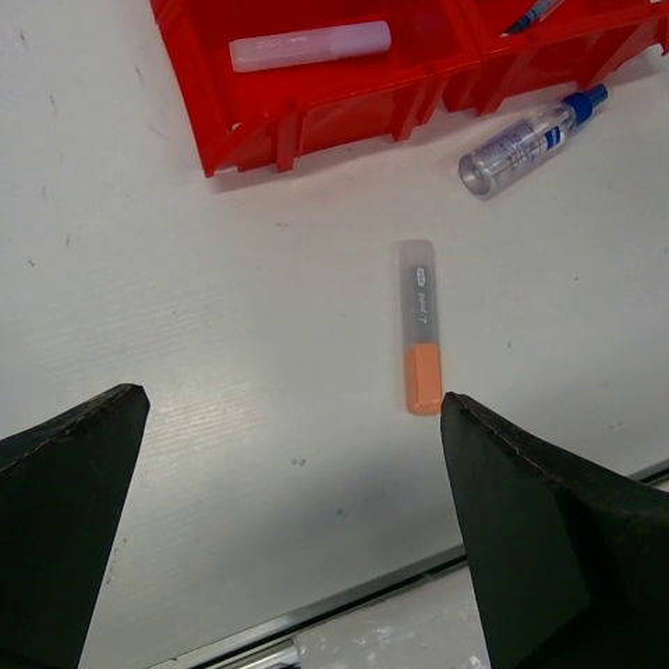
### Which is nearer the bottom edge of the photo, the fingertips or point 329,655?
Point 329,655 is nearer the bottom of the photo than the fingertips.

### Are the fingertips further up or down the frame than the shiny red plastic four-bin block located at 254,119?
The fingertips are further down in the frame.

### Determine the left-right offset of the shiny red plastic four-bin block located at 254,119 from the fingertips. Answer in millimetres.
Around 30 mm left.

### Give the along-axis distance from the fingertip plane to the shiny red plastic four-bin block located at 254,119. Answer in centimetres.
About 21.9 cm, forward only.

